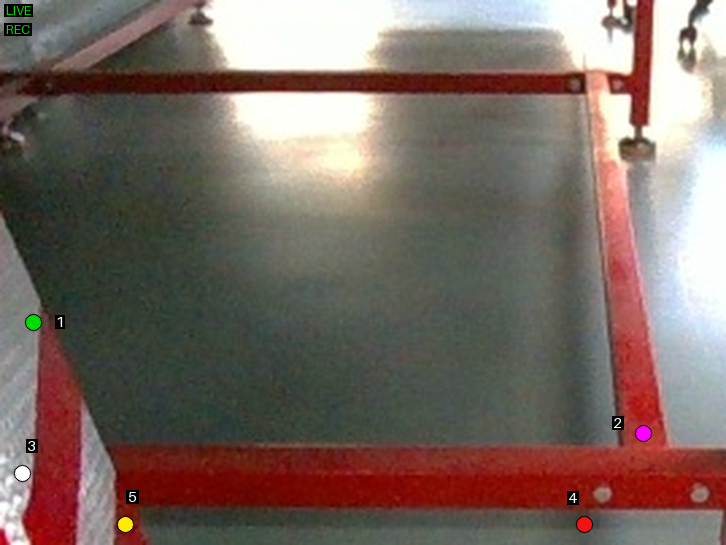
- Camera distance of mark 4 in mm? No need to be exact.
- 1027 millimetres
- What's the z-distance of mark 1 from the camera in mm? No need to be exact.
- 670 millimetres
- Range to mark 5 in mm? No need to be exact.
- 729 millimetres
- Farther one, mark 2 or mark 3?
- Mark 2
